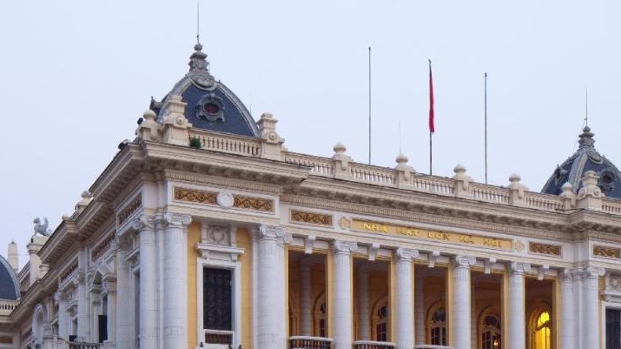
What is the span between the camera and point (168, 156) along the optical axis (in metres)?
40.1

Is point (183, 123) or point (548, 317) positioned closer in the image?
point (183, 123)

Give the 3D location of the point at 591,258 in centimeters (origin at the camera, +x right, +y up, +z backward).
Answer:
(1093, -323, -5010)

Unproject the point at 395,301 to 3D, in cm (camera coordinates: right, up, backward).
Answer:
(303, -451, -4602)

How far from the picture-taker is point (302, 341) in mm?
44261

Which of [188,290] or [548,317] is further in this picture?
[548,317]

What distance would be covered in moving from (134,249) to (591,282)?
59.9 feet

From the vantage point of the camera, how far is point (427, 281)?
51519 mm

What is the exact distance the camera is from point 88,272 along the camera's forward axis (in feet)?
164

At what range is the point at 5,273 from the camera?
2906 inches

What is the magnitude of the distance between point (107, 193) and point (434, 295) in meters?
14.9

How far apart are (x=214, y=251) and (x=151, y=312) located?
285 centimetres

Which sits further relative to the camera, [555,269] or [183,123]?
[555,269]

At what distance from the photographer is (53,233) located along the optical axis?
5362cm

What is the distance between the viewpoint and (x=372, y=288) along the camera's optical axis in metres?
50.1

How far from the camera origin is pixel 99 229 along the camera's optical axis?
48098 mm

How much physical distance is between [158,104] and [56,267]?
42.3ft

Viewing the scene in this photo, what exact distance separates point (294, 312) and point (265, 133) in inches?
401

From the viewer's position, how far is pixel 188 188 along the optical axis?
4116cm

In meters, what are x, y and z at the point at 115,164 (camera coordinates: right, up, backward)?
(-6.29, 0.33, -42.30)

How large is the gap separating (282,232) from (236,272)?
7.09 ft
